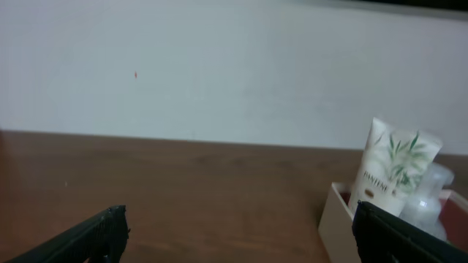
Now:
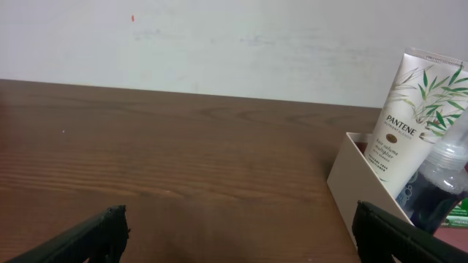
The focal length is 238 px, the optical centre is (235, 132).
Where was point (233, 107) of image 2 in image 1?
[228, 153]
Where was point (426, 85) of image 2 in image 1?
[393, 148]
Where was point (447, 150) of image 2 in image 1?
[419, 203]
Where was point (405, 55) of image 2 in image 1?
[374, 120]
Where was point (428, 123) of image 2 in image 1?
[397, 181]
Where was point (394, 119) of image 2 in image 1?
[370, 175]
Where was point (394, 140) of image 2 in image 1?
[371, 195]
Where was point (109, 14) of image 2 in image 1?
[114, 72]
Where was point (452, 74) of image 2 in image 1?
[411, 139]
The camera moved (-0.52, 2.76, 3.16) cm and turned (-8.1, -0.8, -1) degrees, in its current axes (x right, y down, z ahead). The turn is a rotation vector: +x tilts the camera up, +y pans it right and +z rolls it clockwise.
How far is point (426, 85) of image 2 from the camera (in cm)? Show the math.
In image 1: (393, 148)
Lens distortion: small
With the camera's turn undone = (393, 148) rotated by (8.1, 0.8, 1) degrees = (398, 117)
Disparity in y = 117 - 85 = 32 px
Pixels from centre = 117 - 132 = -15 px
Depth = (focal length · move down - pixels from centre · move ahead) / disparity = (238 · 2.76 - (-15) · 3.16) / 32 = (656.88 - (-47.4)) / 32 = 704.28 / 32 = 22.0 cm
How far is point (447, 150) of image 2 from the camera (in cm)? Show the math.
In image 1: (419, 203)
Lens distortion: small
With the camera's turn undone = (419, 203) rotated by (8.1, 0.8, 1) degrees = (417, 171)
Disparity in x = 417 - 447 = -30 px
Pixels from centre = 417 - 235 = 182 px
Depth = (focal length · move right - pixels from centre · move ahead) / disparity = (238 · (-0.52) - 182 · 3.16) / (-30) = (-123.76 - 575.12) / (-30) = -698.88 / (-30) = 23.3 cm
